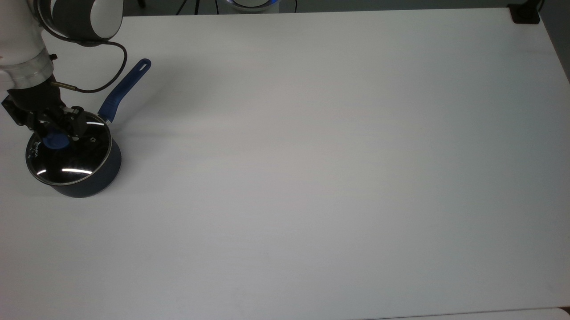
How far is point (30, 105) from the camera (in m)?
0.659
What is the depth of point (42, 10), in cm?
57.8
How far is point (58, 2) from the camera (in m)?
0.561
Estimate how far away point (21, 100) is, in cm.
65.0
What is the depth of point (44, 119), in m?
0.723
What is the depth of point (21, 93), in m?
0.637
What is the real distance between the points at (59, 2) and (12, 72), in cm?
13.4
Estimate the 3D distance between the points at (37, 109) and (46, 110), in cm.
3.1
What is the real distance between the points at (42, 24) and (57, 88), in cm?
11.1
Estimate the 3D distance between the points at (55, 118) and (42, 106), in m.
0.048
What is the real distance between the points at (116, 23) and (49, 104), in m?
0.198
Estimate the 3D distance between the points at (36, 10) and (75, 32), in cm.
7.1
